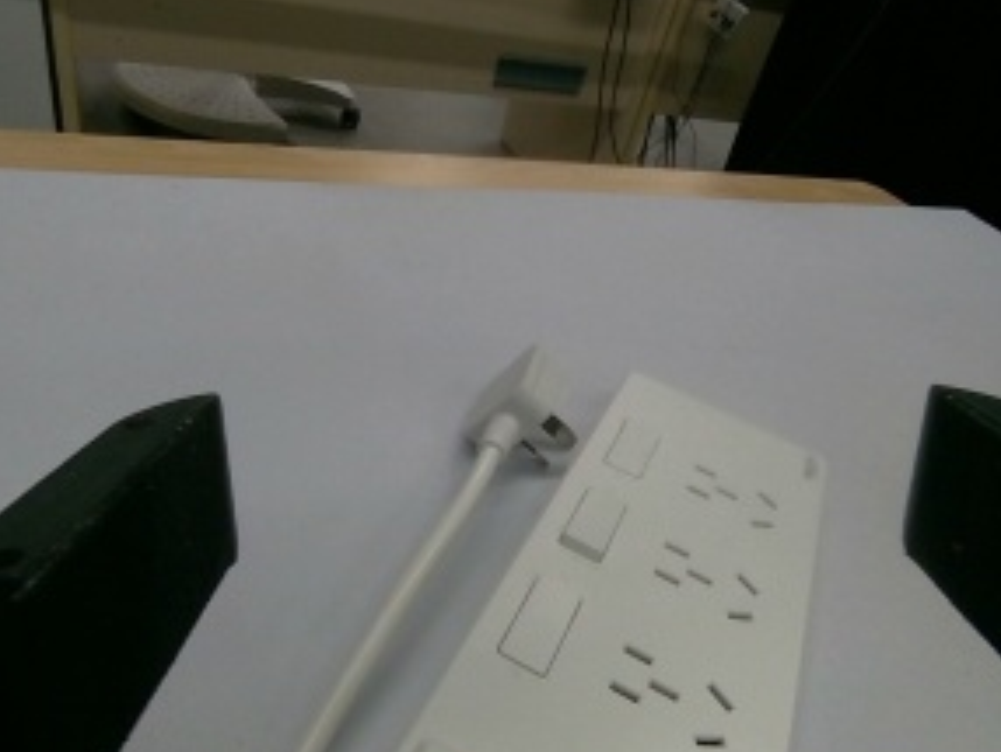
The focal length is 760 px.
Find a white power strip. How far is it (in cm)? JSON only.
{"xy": [617, 690], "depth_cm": 19.3}
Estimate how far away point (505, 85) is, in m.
1.618
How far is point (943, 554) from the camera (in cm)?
9.1
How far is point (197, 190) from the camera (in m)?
0.393
